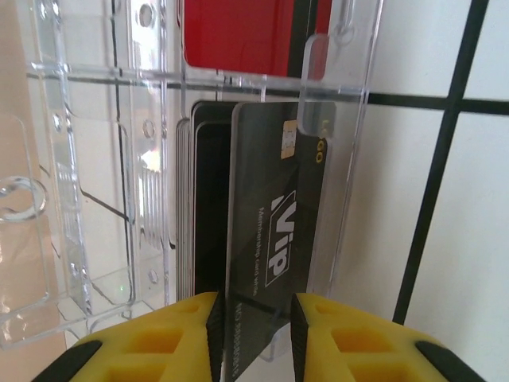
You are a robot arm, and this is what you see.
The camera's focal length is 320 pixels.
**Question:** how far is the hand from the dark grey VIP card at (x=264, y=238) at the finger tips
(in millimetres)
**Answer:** 22

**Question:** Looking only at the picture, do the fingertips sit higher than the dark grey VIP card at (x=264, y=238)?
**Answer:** no

